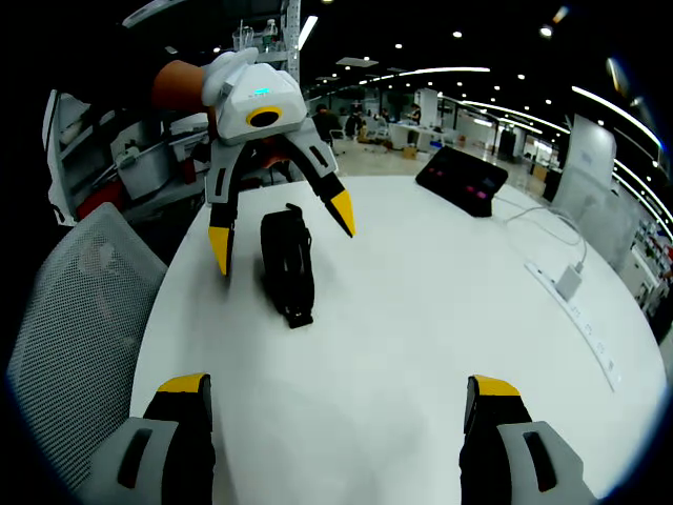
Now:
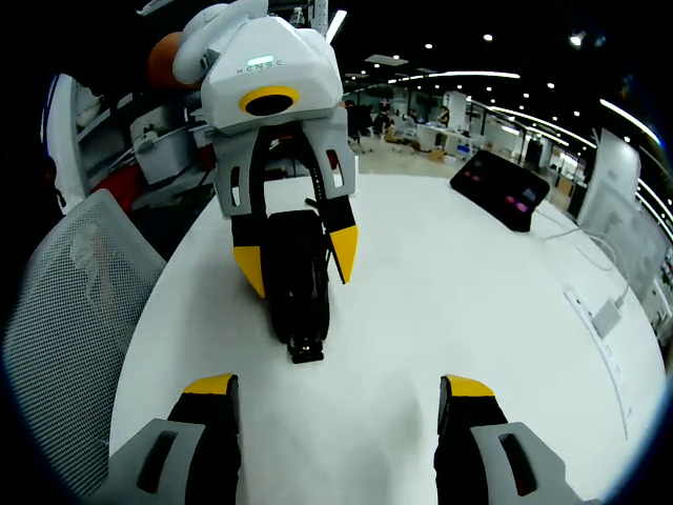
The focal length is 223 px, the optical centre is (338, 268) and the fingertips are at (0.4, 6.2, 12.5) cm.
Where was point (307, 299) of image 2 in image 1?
[297, 274]
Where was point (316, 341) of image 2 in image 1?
[306, 309]
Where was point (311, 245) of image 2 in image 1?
[296, 233]
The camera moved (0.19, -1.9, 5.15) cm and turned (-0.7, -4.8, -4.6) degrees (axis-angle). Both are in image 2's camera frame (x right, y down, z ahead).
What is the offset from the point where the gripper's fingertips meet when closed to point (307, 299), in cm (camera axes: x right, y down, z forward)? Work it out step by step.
Same point in image 1: (297, 274)
Lens distortion: small
Corrected for the turn = (297, 274) rotated by (0.7, 4.8, 4.6) degrees = (316, 269)
Shift in y = 269 − 299 = -30 px
Pixels from centre = 269 − 268 = 1 px
Depth = (focal length × move down − pixels from centre × move ahead) / shift = (223 × (-1.9) − 1 × 5.15) / (-30) = (-423.7 − 5.15) / (-30) = -428.85 / (-30) = 14.3 cm
Right of the camera = (x − centre x) × depth / focal length = (307 − 338) × 14.3 / 223 = -2.0 cm
Down from the camera = (y − centre y) × depth / focal length = (299 − 268) × 14.3 / 223 = 2.0 cm
Offset = (right, down, depth) − fingertips = (-2.0, 2.0, 14.3) − (0.4, 6.2, 12.5) = (-2.4, -4.2, 1.8) cm
Between the fingers? no
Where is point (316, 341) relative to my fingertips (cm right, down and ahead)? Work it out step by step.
Same point in image 1: (306, 309)
Lens distortion: small
Corrected for the turn = (306, 309) rotated by (0.7, 4.8, 4.6) degrees = (322, 304)
Shift in y = 304 − 341 = -37 px
Pixels from centre = 304 − 268 = 36 px
Depth = (focal length × move down − pixels from centre × move ahead) / shift = (223 × (-1.9) − 36 × 5.15) / (-37) = (-423.7 − 185.4) / (-37) = -609.1 / (-37) = 16.5 cm
Right of the camera ≈ -1.7 cm
Down from the camera ≈ 5.6 cm
Offset = (right, down, depth) − fingertips = (-1.7, 5.6, 16.5) − (0.4, 6.2, 12.5) = (-2.1, -0.6, 4.0) cm
Between the fingers? no
